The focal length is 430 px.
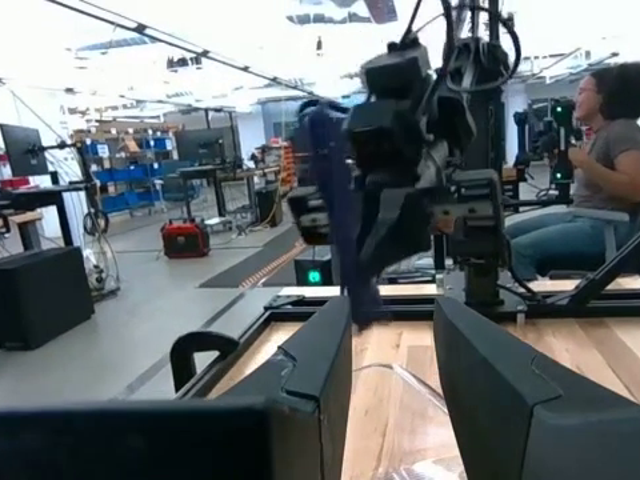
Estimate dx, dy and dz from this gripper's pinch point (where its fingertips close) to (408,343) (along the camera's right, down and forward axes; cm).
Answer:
(11.4, 13.7, 53.6)

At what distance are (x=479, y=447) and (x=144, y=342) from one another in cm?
326.2

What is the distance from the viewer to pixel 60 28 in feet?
16.940

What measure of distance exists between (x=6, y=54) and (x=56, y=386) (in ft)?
13.355

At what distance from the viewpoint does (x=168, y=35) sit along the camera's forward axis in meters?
5.160

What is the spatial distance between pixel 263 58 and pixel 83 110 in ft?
7.382

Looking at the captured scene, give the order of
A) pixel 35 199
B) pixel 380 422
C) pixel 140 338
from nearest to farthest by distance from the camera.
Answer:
pixel 380 422, pixel 140 338, pixel 35 199

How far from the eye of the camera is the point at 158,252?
218.93 inches

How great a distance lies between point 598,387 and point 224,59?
19.500 feet

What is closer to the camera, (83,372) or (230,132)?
(83,372)

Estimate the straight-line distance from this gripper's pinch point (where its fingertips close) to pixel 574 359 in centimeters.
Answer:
54.7

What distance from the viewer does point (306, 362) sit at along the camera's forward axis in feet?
0.233

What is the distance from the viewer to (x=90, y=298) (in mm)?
3669

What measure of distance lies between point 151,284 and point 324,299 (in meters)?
3.871

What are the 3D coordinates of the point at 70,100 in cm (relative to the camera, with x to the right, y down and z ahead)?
(-293.0, -164.6, 538.8)

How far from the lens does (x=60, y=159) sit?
4.469 metres

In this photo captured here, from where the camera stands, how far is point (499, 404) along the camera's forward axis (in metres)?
0.065

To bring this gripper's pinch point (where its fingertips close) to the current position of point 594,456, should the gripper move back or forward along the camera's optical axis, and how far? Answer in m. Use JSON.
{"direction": "back", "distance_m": 0.066}

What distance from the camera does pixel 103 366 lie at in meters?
2.756

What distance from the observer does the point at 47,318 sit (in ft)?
10.676

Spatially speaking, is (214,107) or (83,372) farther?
(214,107)

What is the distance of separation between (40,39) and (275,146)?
276.0cm

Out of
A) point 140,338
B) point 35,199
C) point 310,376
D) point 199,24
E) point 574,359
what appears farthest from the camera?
point 199,24

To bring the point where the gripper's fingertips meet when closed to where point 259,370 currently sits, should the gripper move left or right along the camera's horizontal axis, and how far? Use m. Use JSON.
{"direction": "left", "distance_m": 0.031}

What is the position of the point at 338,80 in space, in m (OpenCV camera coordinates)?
(0.238, -1.996, 5.412)

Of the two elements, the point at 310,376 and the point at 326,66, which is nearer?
the point at 310,376

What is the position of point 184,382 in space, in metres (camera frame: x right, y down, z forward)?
(-0.196, 0.208, 0.652)
